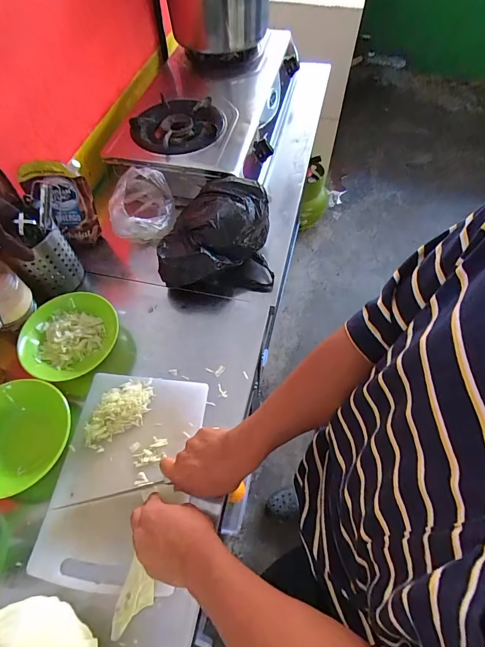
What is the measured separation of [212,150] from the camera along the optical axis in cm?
79.6

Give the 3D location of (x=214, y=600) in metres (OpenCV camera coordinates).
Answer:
(-0.026, 0.261, 0.329)

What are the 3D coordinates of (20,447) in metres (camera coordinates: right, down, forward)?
(-0.359, 0.201, 0.566)

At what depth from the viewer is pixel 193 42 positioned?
1.11 meters

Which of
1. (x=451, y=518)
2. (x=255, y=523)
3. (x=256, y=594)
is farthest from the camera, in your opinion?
(x=255, y=523)

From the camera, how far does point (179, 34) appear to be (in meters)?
1.05

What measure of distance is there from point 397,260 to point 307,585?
1.45 meters

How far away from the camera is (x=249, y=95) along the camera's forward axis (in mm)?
1032

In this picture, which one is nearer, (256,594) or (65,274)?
(256,594)

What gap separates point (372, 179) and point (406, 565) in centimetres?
214.8

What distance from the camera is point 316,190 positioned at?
1.67 metres

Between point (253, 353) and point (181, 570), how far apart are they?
0.35m

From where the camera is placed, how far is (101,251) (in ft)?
2.71

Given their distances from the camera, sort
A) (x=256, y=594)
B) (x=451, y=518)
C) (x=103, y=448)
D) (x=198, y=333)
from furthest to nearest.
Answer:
(x=198, y=333), (x=103, y=448), (x=256, y=594), (x=451, y=518)

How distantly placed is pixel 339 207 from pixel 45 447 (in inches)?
69.27

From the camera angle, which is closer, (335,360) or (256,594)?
(256,594)

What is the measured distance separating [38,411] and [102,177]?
58.7cm

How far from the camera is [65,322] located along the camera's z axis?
2.095 feet

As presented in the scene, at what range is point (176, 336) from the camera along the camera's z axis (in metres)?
0.67

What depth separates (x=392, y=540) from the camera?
0.27 m

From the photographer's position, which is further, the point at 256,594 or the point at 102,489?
the point at 102,489

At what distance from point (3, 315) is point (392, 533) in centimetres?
62.0

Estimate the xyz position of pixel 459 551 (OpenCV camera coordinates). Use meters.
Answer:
(0.118, 0.124, 0.190)
